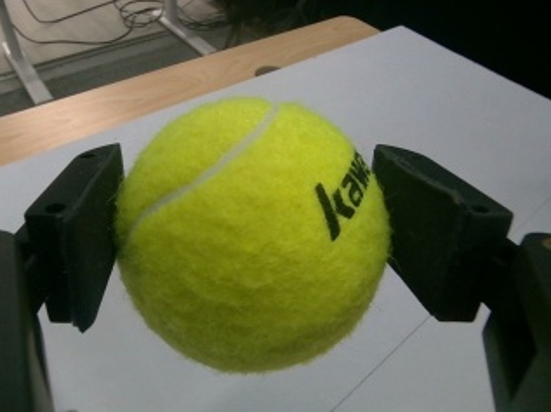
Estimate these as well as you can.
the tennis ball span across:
7 cm
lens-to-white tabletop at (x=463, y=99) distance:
46 cm
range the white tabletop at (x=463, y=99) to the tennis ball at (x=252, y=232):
50 cm
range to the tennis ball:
8 cm
